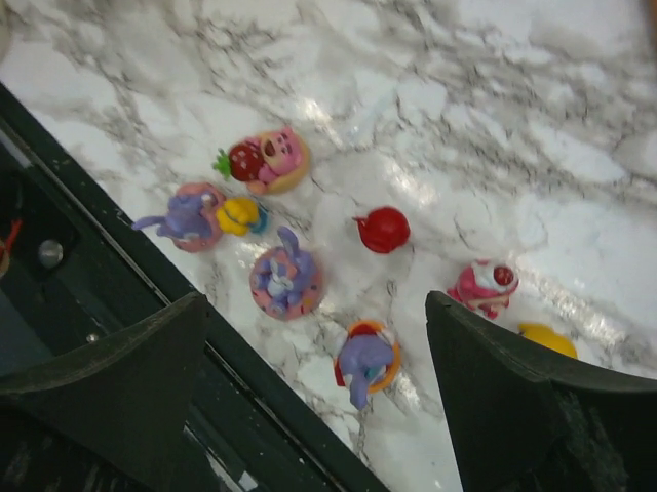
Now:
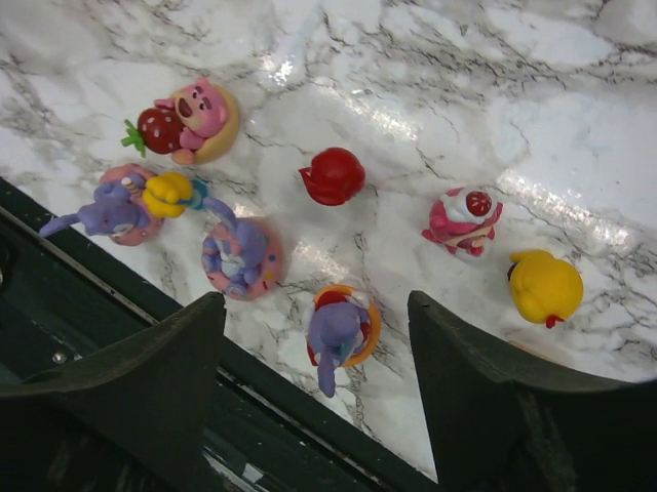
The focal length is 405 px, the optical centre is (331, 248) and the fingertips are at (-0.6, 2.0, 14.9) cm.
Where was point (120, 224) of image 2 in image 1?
[190, 232]
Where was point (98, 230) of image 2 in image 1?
[172, 233]
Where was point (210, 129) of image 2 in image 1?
[285, 169]
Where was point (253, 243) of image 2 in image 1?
[308, 271]
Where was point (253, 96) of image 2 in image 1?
[323, 149]
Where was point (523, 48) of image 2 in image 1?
[554, 158]
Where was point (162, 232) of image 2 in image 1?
[217, 245]
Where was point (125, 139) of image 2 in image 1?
[214, 164]
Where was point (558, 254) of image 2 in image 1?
[559, 331]
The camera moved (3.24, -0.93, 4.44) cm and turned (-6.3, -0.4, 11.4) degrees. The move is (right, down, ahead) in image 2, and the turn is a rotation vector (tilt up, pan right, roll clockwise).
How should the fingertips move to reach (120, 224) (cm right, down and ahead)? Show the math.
Same point in image 1: (190, 232)
Lens distortion: small
With the camera's turn undone = (190, 232) rotated by (6.3, 0.4, -11.4) degrees = (187, 216)
Disparity in x = 187 − 120 = 67 px
Pixels from centre = 187 − 331 = -144 px
Depth = (focal length × move right − pixels from centre × move ahead) / disparity = (405 × 3.24 − (-144) × 4.44) / 67 = (1312.2 − (-639.36)) / 67 = 1951.56 / 67 = 29.1 cm
Right of the camera = (x − centre x) × depth / focal length = (120 − 331) × 29.1 / 405 = -15.2 cm
Down from the camera = (y − centre y) × depth / focal length = (224 − 248) × 29.1 / 405 = -1.7 cm
From the fingertips = (right, down, depth) − fingertips = (-15.2, -1.7, 29.1) − (-0.6, 2.0, 14.9) = (-14.6, -3.7, 14.2) cm
Would closing now pinch that exact spot? no
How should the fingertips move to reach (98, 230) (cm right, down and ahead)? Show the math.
Same point in image 1: (172, 233)
Lens distortion: small
With the camera's turn undone = (172, 233) rotated by (6.3, 0.4, -11.4) degrees = (170, 220)
Disparity in x = 170 − 98 = 72 px
Pixels from centre = 170 − 331 = -161 px
Depth = (focal length × move right − pixels from centre × move ahead) / disparity = (405 × 3.24 − (-161) × 4.44) / 72 = (1312.2 − (-714.84)) / 72 = 2027.04 / 72 = 28.2 cm
Right of the camera ≈ -16.5 cm
Down from the camera ≈ -1.3 cm
From the fingertips = (right, down, depth) − fingertips = (-16.5, -1.3, 28.2) − (-0.6, 2.0, 14.9) = (-15.9, -3.3, 13.3) cm
Would closing now pinch that exact spot? no
